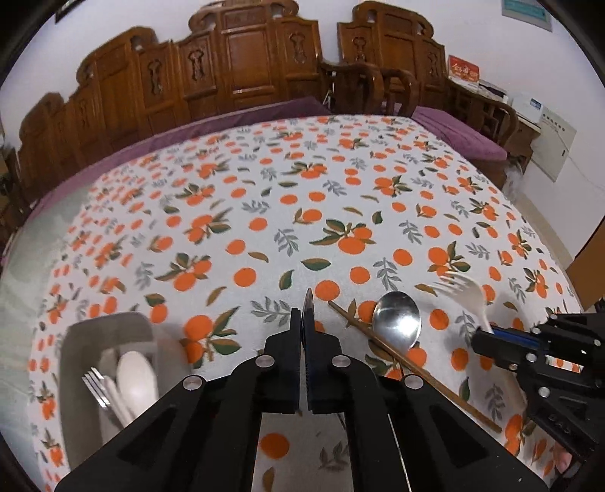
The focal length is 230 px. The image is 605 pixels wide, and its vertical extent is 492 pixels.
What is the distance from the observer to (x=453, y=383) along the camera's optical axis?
14.1 cm

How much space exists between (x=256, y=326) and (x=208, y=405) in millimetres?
123

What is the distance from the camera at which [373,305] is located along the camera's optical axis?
192 millimetres

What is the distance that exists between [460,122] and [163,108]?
1499 mm

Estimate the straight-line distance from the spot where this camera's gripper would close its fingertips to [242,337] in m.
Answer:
0.074

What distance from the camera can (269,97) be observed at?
898 mm

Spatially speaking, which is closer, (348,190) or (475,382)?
(475,382)

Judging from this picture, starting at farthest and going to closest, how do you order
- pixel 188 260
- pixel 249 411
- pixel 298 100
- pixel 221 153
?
1. pixel 298 100
2. pixel 221 153
3. pixel 188 260
4. pixel 249 411

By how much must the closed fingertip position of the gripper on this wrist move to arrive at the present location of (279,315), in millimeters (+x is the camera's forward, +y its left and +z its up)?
(60, 19, -13)

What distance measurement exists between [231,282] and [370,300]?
0.128m

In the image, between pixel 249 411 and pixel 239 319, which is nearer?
pixel 249 411

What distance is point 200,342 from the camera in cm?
17.5

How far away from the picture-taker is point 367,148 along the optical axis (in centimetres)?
37.3

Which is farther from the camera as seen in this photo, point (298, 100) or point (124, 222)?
point (298, 100)

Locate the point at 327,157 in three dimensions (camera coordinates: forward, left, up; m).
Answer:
(0.349, -0.041, 0.162)

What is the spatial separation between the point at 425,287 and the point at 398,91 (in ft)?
4.040

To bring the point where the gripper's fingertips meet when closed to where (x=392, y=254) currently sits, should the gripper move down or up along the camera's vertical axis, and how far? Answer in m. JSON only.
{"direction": "up", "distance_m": 0.038}

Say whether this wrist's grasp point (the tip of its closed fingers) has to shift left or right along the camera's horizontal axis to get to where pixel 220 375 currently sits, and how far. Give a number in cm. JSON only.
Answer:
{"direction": "left", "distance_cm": 6.4}

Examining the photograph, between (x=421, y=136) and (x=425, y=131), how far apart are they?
56mm

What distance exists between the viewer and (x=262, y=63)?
0.792 meters

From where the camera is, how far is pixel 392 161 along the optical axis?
0.345 meters

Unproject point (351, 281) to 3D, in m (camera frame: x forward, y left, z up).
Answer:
(0.208, -0.045, -0.022)

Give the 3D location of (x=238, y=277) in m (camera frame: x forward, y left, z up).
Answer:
(0.215, 0.061, -0.019)

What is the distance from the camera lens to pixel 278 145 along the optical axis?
384 mm

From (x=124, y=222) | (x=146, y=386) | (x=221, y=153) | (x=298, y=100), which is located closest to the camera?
(x=146, y=386)

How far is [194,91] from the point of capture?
800mm

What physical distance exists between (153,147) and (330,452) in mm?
1071
